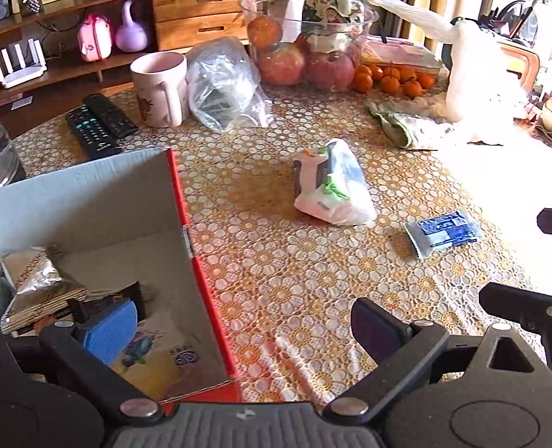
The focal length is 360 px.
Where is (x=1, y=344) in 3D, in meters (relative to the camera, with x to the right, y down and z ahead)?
(-0.069, 0.032, 0.068)

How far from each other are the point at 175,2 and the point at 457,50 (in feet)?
4.21

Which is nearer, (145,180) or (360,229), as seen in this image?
(145,180)

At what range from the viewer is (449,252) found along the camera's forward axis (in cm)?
37.5

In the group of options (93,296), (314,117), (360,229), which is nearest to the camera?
(93,296)

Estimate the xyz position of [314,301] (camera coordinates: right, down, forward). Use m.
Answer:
(0.036, 0.073, 0.331)

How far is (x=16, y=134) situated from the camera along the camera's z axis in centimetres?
128.6

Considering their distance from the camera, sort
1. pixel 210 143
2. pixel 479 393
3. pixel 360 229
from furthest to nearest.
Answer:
pixel 210 143 → pixel 360 229 → pixel 479 393

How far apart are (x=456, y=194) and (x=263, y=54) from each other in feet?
1.23

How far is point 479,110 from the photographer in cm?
50.4

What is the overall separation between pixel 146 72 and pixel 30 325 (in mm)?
389

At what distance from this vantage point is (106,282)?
1.062 feet

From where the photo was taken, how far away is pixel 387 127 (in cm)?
52.1

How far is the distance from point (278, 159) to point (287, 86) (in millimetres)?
201

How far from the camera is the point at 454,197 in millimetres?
438

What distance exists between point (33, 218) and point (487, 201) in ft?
1.80

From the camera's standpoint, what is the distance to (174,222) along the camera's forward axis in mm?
363

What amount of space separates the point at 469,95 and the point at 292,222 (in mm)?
382

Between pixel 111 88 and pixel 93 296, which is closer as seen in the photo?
pixel 93 296

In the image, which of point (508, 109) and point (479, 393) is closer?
point (479, 393)

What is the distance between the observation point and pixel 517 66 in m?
0.57

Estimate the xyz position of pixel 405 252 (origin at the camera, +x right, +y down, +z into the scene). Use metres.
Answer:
(0.142, 0.032, 0.374)

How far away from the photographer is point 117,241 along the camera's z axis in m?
0.35
